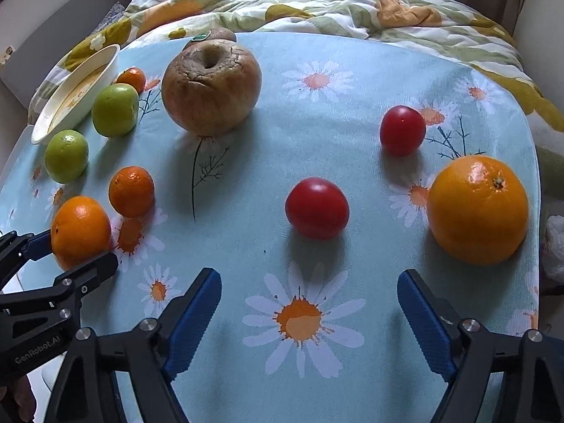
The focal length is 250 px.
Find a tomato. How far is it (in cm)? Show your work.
Pixel: (317, 207)
Endpoints: (291, 191), (344, 227)
Size in pixels = √((344 - 291)² + (227 - 191)²) = 64 px
Actual size ≈ 3.3 cm
Depth = focal length · actual size / size in pixels = 250 · 3.3 / 64 = 12.9 cm
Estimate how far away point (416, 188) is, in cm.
15.0
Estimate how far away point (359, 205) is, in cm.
14.8
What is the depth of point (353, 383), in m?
0.106
